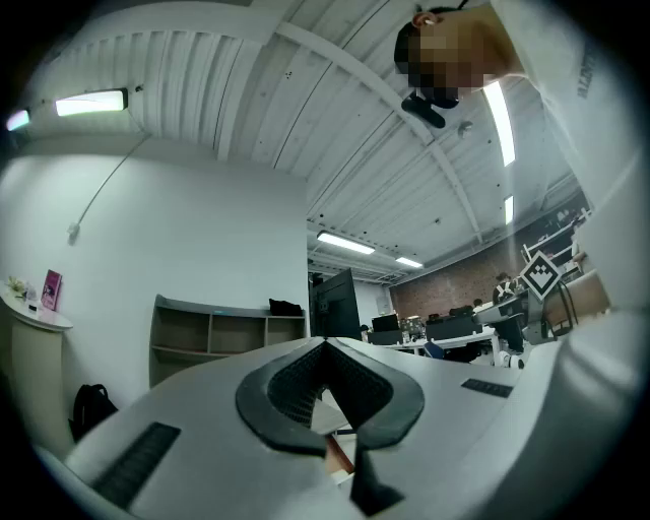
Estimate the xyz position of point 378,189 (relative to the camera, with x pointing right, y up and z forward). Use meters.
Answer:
(0.748, 0.987, 2.013)

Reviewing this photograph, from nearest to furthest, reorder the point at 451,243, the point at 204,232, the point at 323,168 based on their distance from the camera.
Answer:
the point at 204,232 < the point at 323,168 < the point at 451,243

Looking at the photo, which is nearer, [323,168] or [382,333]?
[323,168]

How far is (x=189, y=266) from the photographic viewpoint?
30.51 inches

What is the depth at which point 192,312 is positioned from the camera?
2.064 ft

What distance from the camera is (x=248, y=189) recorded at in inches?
49.91

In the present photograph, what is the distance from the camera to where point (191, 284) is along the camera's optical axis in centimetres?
74.5

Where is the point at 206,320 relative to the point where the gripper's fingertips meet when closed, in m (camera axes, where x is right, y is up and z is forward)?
(-0.702, -0.310, 0.603)

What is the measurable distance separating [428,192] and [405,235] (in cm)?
119.1

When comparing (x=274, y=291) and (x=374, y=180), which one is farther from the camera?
(x=374, y=180)

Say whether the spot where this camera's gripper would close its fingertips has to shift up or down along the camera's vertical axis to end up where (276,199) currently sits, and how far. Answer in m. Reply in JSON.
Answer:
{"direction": "up", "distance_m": 0.635}

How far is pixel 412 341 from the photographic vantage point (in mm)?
2083

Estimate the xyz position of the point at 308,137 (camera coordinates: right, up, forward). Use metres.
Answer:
(-0.187, 1.256, 1.335)

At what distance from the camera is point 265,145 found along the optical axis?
4.425 feet

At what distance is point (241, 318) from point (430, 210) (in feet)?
10.367

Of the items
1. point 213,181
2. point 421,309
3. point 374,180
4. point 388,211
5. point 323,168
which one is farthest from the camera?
point 421,309

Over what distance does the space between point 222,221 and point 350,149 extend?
1.497 meters

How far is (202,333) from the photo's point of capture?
0.672 meters

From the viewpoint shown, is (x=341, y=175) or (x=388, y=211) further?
(x=388, y=211)

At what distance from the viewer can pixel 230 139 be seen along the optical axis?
3.435 feet

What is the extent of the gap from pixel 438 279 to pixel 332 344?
17.954 feet

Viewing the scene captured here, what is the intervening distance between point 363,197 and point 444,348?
2.489 meters

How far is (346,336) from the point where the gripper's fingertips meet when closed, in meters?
1.314

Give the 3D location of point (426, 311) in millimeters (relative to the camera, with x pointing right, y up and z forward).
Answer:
(3216, -1724, 4243)

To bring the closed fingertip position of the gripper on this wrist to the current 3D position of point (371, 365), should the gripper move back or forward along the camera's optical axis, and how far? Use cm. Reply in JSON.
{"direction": "back", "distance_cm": 4.3}

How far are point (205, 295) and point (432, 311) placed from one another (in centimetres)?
547.5

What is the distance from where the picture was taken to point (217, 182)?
1.106m
